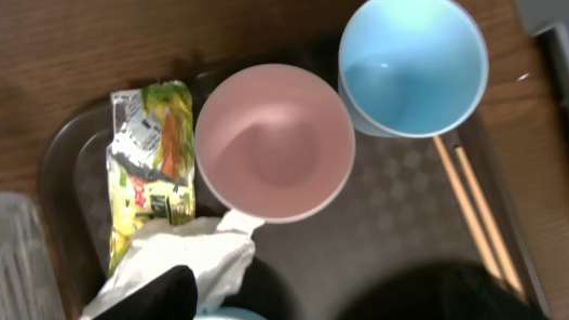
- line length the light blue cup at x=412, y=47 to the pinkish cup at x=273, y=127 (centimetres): 10
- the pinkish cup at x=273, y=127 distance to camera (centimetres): 18
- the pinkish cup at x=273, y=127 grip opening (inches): 3
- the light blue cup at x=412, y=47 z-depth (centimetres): 21
